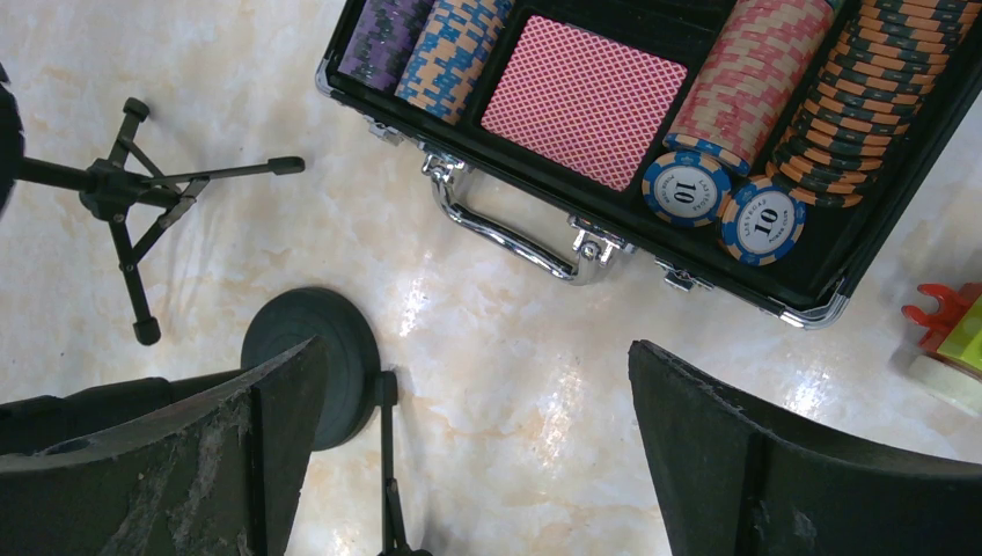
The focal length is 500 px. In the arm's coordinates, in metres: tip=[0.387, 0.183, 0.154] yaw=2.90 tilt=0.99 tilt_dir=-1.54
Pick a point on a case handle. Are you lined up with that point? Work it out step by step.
Case handle: pixel (594, 246)
Spot straight below the gripper: (576, 335)
Offset right in the image ~ 0.017 m
Offset up in the image ~ 0.043 m
Image right, in the arm's axes = (cos(yaw), sin(yaw)) = (cos(2.90), sin(2.90)) = (-0.971, 0.239)
Image up, in the arm's axes = (-sin(yaw), cos(yaw)) = (-0.239, -0.971)
Move = offset right * image right + offset up * image up = 0.017 * (-0.971, 0.239) + 0.043 * (-0.239, -0.971) = (-0.027, -0.038) m
Goal = tip + move = (0.387, 0.183) + (-0.027, -0.038) = (0.360, 0.145) m
Length of the move = sqrt((-0.027)**2 + (-0.038)**2) = 0.047 m
Lined up (within 0.02 m)? 0.047 >= 0.02, so no
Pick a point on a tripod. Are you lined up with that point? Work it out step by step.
Tripod: pixel (110, 188)
Spot straight below the gripper: (576, 335)
Offset right in the image ~ -0.290 m
Offset up in the image ~ 0.092 m
Image right, in the arm's axes = (cos(yaw), sin(yaw)) = (cos(2.90), sin(2.90)) = (-0.971, 0.239)
Image up, in the arm's axes = (-sin(yaw), cos(yaw)) = (-0.239, -0.971)
Move = offset right * image right + offset up * image up = -0.290 * (-0.971, 0.239) + 0.092 * (-0.239, -0.971) = (0.260, -0.159) m
Goal = tip + move = (0.387, 0.183) + (0.260, -0.159) = (0.647, 0.024) m
Length of the move = sqrt(0.260**2 + (-0.159)**2) = 0.305 m
Lined up (within 0.02 m)? 0.305 >= 0.02, so no
